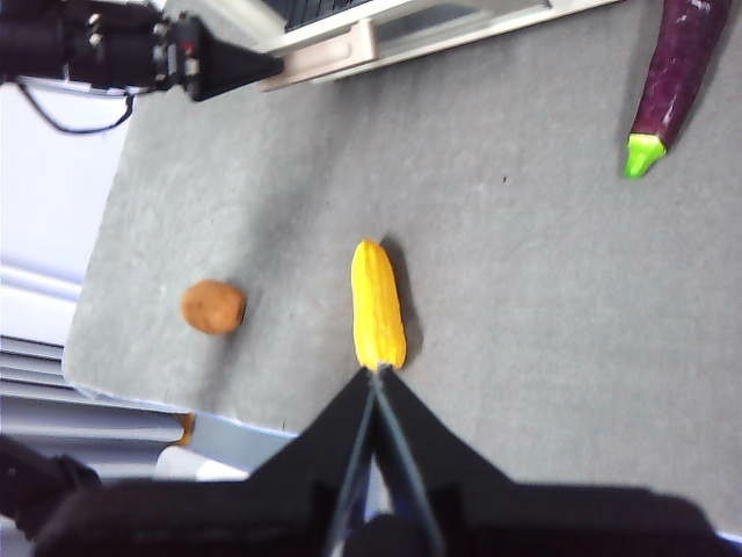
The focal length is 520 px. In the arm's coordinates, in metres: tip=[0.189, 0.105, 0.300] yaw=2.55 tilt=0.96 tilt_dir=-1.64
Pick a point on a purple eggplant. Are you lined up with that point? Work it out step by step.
Purple eggplant: at (691, 28)
Going straight down, the gripper lands at: (625, 463)
Offset right in the picture ~ 0.103 m
Offset up in the picture ~ 0.281 m
Picture right, in the arm's axes = (cos(yaw), sin(yaw)) = (cos(2.55), sin(2.55)) = (-0.830, 0.558)
Picture up, in the arm's axes = (-sin(yaw), cos(yaw)) = (-0.558, -0.830)
Move = offset right * picture right + offset up * picture up = 0.103 * (-0.830, 0.558) + 0.281 * (-0.558, -0.830) = (-0.242, -0.176) m
Target = tip + move = (0.189, 0.105) + (-0.242, -0.176) = (-0.053, -0.071) m
Length of the move = sqrt((-0.242)**2 + (-0.176)**2) = 0.299 m
Lined up (within 0.02 m)? 0.299 >= 0.02, so no
